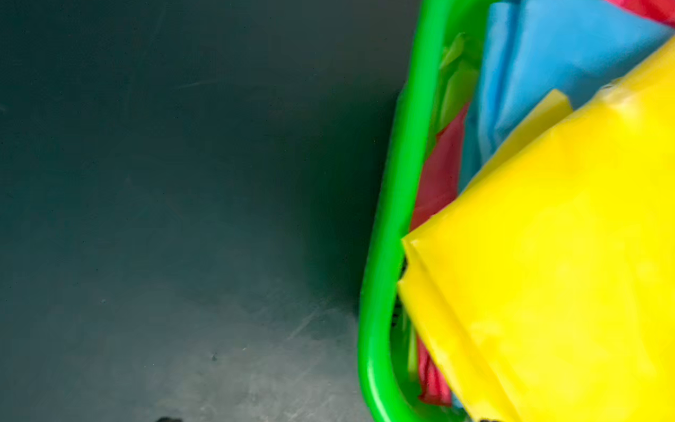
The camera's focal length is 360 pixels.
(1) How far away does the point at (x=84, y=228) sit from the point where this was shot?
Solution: Estimated at 21.0cm.
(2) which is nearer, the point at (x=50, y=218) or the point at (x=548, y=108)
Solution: The point at (x=548, y=108), I think.
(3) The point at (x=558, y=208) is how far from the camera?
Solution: Looks like 15.8cm.
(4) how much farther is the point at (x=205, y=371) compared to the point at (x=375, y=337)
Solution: It's 7.4cm farther away.
